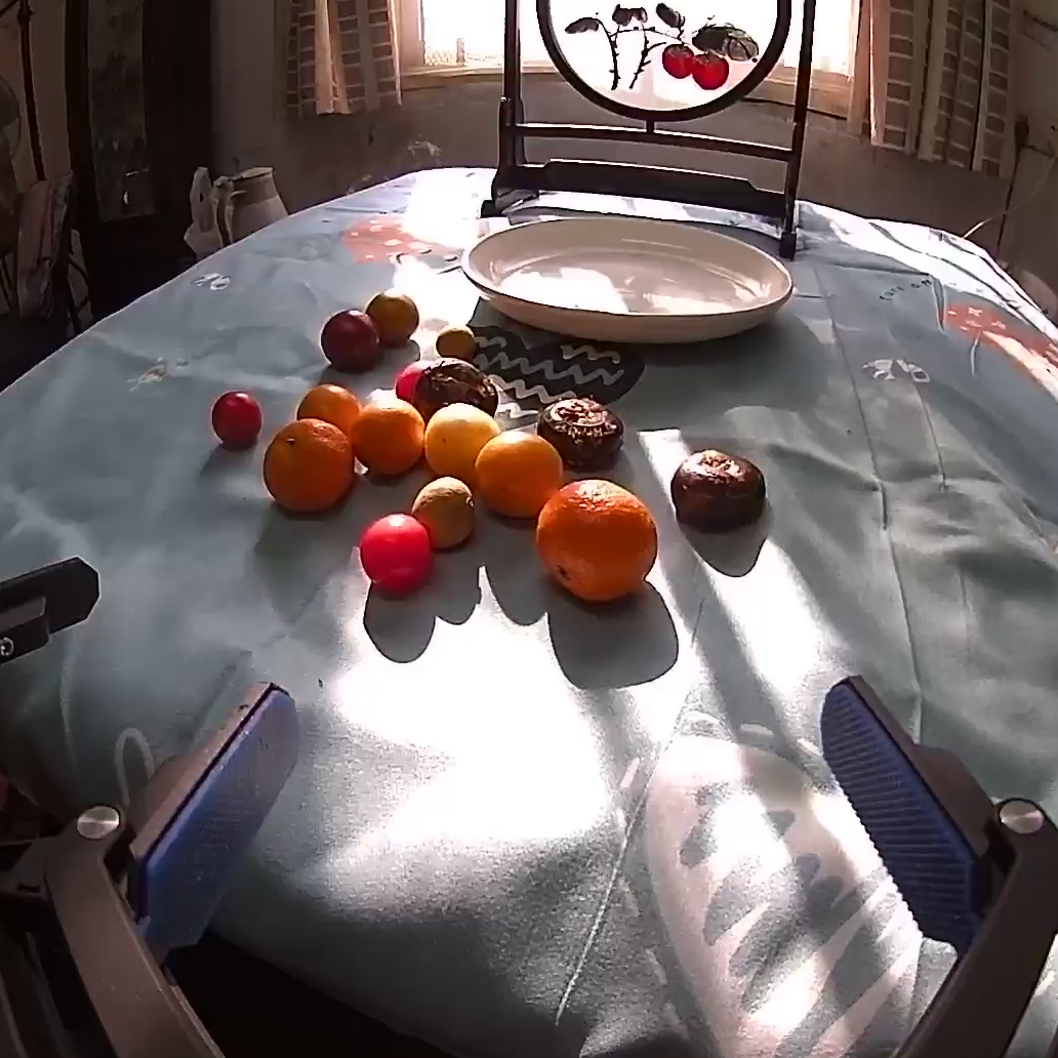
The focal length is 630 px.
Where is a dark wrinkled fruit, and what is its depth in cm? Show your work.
Position in the image: (717, 489)
Edge pixels: (670, 491), (765, 491)
Apparent span = 765 − 670 = 95 px
Actual span ≈ 4.3 cm
Depth = focal length × actual span / apparent span = 630 × 4.3 / 95 = 28.5 cm
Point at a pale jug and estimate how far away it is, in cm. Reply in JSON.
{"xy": [253, 200], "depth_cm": 104.1}
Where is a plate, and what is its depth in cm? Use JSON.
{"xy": [626, 277], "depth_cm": 50.6}
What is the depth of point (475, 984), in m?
0.12
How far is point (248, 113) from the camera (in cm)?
132.6
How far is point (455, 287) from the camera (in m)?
0.50
